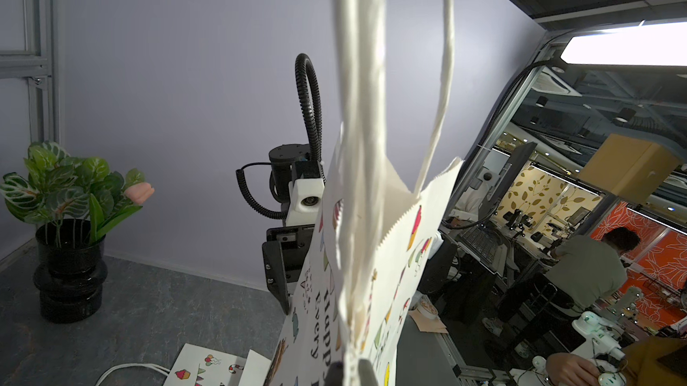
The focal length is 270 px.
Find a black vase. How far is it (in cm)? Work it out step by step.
Pixel: (72, 271)
Opposite edges: (70, 219), (70, 322)
Span in pixels = 322 - 219 = 103 px
True span ≈ 19.7 cm
Distance = focal length · true span / span in pixels = 270 · 19.7 / 103 = 51.6 cm
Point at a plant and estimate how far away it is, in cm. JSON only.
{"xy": [72, 187], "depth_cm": 46.1}
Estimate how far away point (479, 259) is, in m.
0.79
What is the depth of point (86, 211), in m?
0.48
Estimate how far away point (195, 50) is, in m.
0.57
